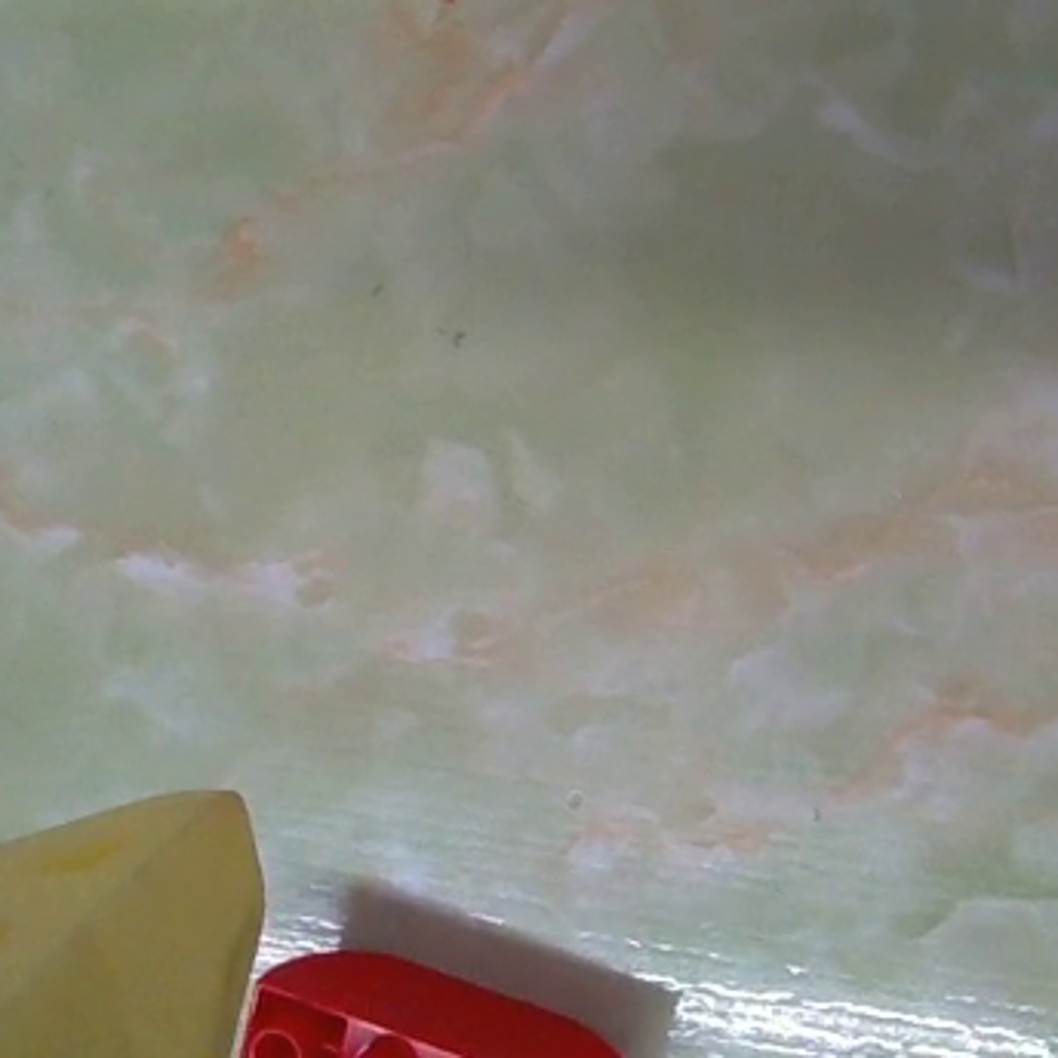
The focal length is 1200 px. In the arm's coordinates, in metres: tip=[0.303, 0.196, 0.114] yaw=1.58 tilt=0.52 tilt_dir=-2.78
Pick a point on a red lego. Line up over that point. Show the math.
Red lego: pixel (349, 1025)
Where the gripper would land: (817, 622)
Offset right in the image ≈ -0.073 m
Offset up in the image ≈ -0.061 m
Image right, in the arm's axes = (cos(yaw), sin(yaw)) = (cos(1.58), sin(1.58)) = (-0.009, 1.000)
Image up, in the arm's axes = (-sin(yaw), cos(yaw)) = (-1.000, -0.009)
Move = offset right * image right + offset up * image up = -0.073 * (-0.009, 1.000) + (-0.061) * (-1.000, -0.009) = (0.062, -0.072) m
New position = tip + move = (0.303, 0.196) + (0.062, -0.072) = (0.365, 0.124) m
Length of the move = sqrt(0.062^2 + (-0.072)^2) = 0.095 m
Lined up to begin with (within 0.02 m)? 0.095 >= 0.02, so no
